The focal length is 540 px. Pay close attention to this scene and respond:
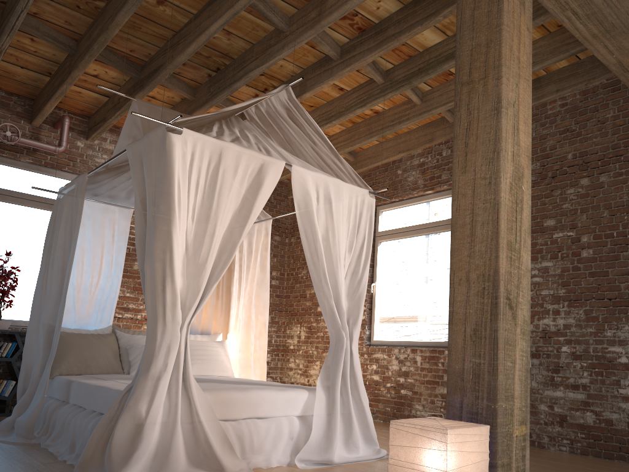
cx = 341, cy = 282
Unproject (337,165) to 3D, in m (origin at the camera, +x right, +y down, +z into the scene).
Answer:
(-0.04, -0.95, 4.38)

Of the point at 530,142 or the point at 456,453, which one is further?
the point at 530,142

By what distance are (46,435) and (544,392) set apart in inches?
164

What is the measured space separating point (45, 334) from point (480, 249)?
364 centimetres

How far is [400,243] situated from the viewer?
6658mm

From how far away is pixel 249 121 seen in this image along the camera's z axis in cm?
442

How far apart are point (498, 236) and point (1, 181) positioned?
5.52m

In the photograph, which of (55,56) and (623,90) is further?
(55,56)

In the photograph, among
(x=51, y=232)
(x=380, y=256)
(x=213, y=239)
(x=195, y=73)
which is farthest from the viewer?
(x=380, y=256)

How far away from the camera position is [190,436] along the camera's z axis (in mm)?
3217

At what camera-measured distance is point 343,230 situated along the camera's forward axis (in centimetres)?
415

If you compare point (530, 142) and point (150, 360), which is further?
point (150, 360)

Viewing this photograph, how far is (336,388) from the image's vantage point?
13.2 feet

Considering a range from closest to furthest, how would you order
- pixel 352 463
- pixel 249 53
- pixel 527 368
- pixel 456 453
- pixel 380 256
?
pixel 456 453, pixel 527 368, pixel 352 463, pixel 249 53, pixel 380 256

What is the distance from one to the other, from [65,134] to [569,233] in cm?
524

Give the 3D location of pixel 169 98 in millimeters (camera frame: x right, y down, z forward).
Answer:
(-1868, -2002, 5870)

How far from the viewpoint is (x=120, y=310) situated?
21.2 feet

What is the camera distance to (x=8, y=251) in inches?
228

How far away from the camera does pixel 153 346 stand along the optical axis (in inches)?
124

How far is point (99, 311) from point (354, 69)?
3208mm

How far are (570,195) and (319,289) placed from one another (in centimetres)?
264

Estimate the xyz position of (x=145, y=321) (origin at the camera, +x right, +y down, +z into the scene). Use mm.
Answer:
(-2409, 469, 6656)

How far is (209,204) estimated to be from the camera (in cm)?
341
